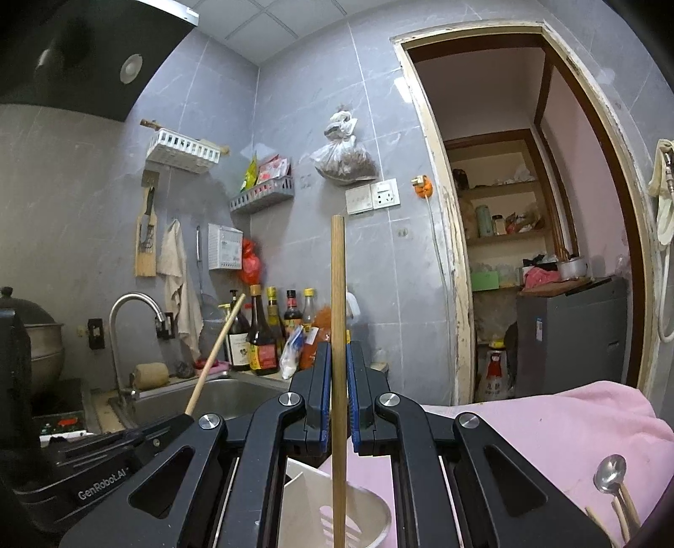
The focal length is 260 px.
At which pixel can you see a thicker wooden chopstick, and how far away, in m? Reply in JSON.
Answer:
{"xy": [337, 312], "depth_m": 0.127}

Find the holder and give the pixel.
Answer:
(371,512)

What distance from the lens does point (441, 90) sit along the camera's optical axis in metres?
1.403

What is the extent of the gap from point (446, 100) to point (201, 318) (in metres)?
2.127

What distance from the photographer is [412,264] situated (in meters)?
0.716

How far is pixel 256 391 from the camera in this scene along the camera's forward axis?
2.089ft

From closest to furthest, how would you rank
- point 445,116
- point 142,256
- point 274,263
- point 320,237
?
1. point 142,256
2. point 320,237
3. point 274,263
4. point 445,116

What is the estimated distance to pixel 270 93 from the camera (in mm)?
1032

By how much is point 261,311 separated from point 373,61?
104.8 cm

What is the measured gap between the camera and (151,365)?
57.5 centimetres

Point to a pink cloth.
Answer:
[548, 426]

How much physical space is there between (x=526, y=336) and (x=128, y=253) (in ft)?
5.573

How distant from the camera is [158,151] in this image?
0.601m

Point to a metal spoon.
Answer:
(610,470)

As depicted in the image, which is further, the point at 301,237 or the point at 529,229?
the point at 529,229

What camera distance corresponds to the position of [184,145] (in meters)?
0.643

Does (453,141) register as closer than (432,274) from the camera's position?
No

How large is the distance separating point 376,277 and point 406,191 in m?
0.276

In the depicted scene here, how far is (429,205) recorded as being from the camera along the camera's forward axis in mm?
690

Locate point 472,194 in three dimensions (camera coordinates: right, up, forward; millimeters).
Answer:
(1093, 685, 1767)

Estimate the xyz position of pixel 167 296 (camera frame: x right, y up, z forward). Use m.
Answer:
(-0.516, -0.046, 0.681)
